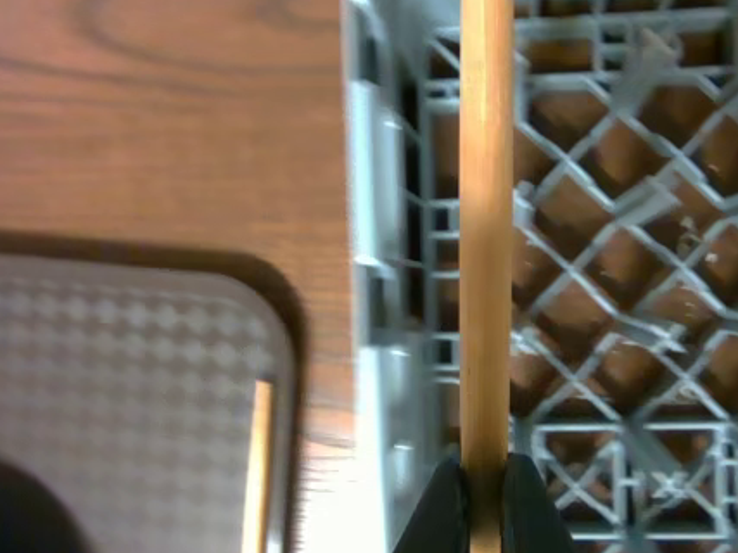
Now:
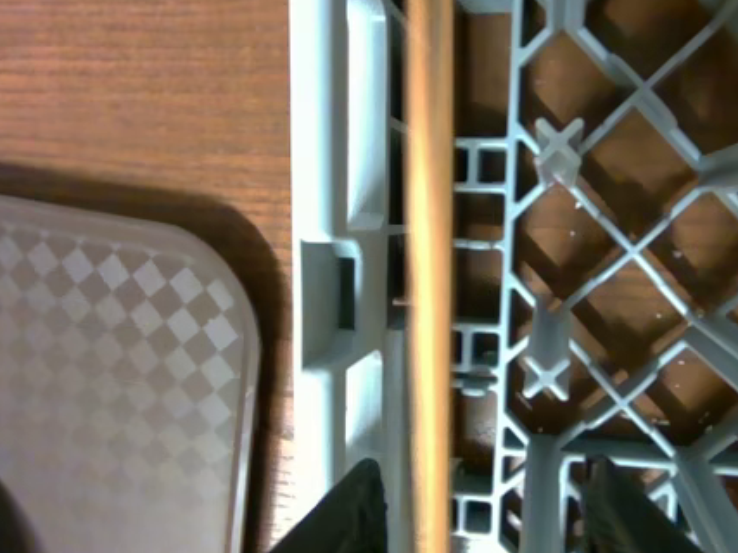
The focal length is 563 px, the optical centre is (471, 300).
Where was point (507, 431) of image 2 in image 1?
hidden
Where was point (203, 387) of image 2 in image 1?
[240, 401]
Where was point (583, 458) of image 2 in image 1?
[550, 428]
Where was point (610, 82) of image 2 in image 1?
[546, 157]
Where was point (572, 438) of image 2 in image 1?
[541, 412]
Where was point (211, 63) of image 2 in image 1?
[253, 156]
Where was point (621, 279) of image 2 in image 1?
[566, 294]
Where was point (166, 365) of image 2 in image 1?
[216, 390]
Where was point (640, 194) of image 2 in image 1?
[574, 233]
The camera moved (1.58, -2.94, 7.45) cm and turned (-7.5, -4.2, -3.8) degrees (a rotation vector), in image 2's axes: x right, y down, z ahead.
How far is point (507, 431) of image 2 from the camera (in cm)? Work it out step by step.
Same point in image 1: hidden, so can't triangulate
Depth ≈ 21.8 cm
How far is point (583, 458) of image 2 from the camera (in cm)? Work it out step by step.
Same point in image 1: (550, 428)
Lens distortion: small
Corrected for the turn = (550, 428) rotated by (7.5, 4.2, 3.8) degrees = (584, 360)
Shift in y = 360 − 458 = -98 px
Pixels from centre = 360 − 300 = 60 px
Depth = (focal length × move down − pixels from centre × move ahead) / shift = (563 × (-2.94) − 60 × 7.45) / (-98) = (-1655.22 − 447) / (-98) = -2102.22 / (-98) = 21.5 cm
